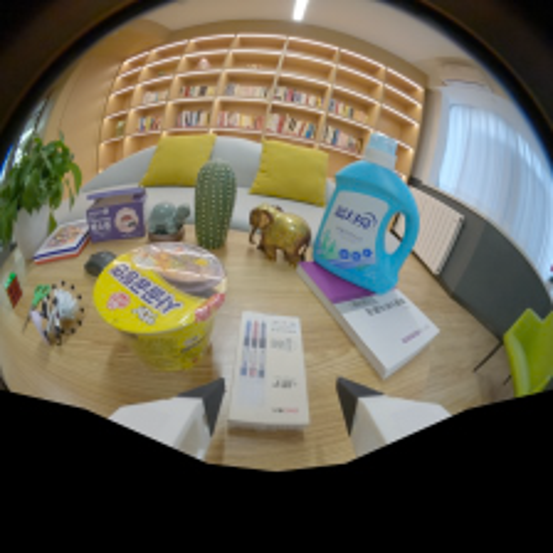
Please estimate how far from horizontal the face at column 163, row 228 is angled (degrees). 76
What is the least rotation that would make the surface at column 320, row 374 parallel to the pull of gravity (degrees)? 90
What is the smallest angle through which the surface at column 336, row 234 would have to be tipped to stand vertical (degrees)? 4
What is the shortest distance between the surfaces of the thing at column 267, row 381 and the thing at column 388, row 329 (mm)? 76
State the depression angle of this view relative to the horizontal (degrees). 34
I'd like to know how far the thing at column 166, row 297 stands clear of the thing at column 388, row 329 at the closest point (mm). 178
